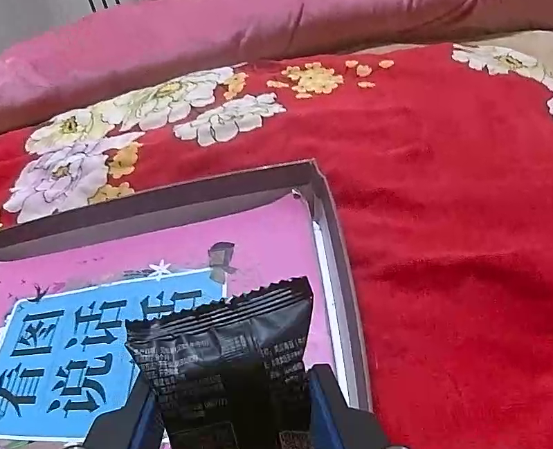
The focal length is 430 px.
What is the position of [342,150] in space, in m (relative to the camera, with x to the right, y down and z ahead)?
(0.051, -0.058, 0.325)

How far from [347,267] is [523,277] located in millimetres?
100

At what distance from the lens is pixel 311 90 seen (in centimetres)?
43.6

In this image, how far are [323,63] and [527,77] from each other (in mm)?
240

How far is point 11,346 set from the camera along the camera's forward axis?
0.240 m

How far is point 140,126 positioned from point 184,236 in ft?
0.756

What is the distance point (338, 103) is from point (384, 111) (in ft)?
0.167

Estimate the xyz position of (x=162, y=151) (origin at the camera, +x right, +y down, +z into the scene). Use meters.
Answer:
(-0.103, -0.068, 0.376)

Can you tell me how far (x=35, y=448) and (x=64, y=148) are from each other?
0.357 metres

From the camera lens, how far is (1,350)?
0.784ft

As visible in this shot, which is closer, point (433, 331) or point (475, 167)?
point (433, 331)

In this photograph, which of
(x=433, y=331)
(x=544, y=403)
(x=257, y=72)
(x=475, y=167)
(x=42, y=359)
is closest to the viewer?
(x=544, y=403)

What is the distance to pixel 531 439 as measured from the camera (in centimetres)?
13.8

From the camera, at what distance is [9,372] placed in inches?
8.77

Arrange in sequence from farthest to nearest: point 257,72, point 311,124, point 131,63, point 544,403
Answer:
1. point 131,63
2. point 257,72
3. point 311,124
4. point 544,403

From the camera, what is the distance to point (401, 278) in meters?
0.225

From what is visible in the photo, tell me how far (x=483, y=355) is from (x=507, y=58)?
391mm

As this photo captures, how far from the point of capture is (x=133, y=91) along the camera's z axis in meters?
0.561

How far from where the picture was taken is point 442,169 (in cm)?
28.4

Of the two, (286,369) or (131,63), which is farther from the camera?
(131,63)

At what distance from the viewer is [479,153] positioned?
0.953ft

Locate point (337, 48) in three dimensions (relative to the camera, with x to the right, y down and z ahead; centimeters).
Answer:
(9.6, -26.7, 60.4)

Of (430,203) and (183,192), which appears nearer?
(430,203)
